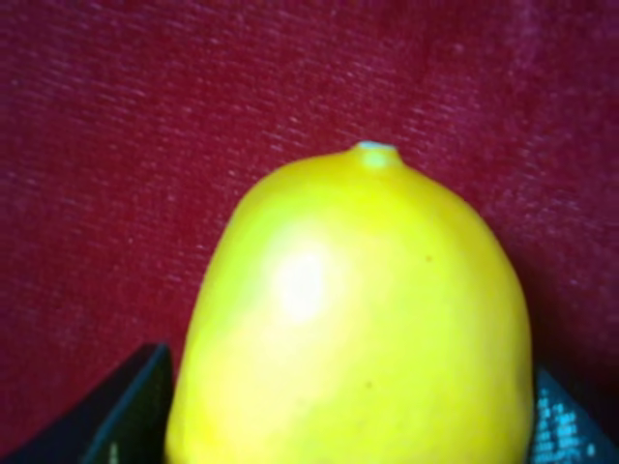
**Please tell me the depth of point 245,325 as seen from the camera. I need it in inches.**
3.5

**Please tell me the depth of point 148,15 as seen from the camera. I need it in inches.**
5.8

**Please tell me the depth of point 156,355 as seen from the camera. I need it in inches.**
4.3

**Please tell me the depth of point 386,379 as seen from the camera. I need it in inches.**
3.3

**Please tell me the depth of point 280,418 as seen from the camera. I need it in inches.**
3.3

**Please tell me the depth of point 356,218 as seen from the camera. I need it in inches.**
3.5

